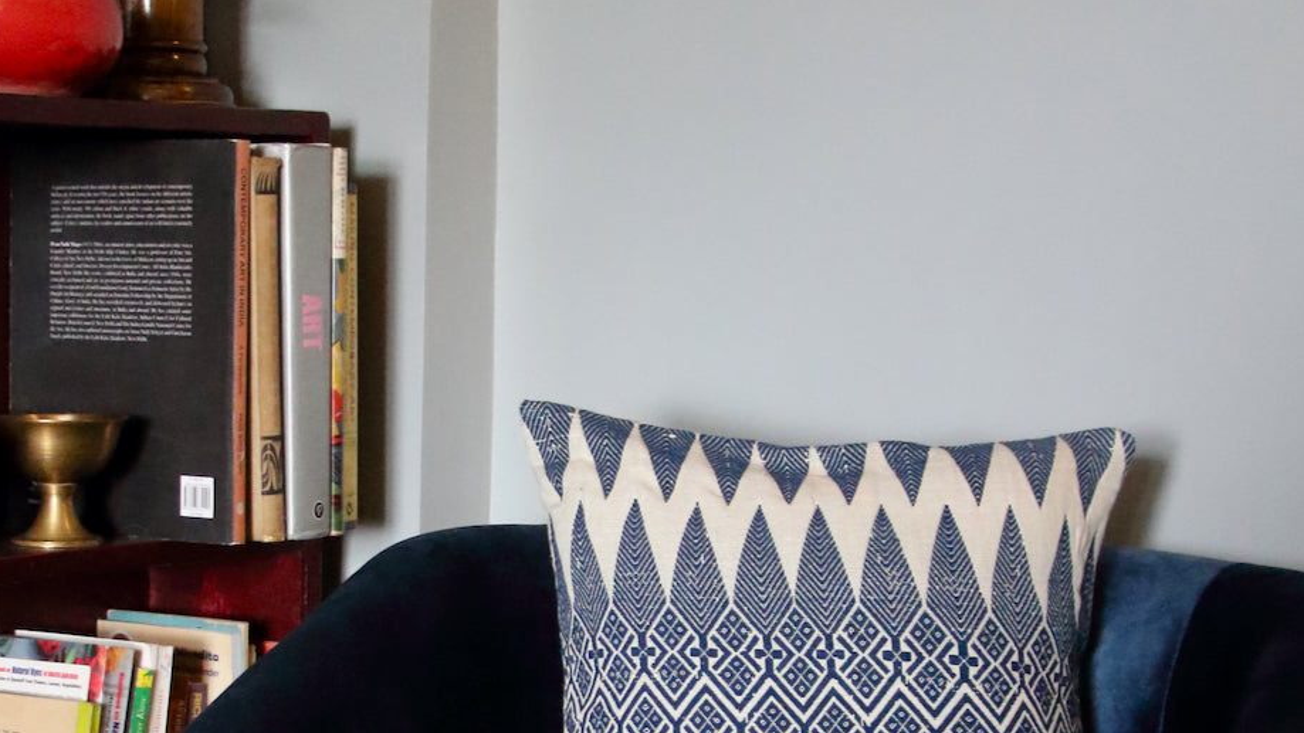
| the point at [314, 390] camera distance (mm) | 2228 |
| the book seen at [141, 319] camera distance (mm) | 2210 |
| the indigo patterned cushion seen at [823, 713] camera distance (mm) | 1927 |
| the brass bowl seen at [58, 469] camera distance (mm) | 2163 |
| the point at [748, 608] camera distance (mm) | 1952 |
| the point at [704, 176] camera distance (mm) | 2329 |
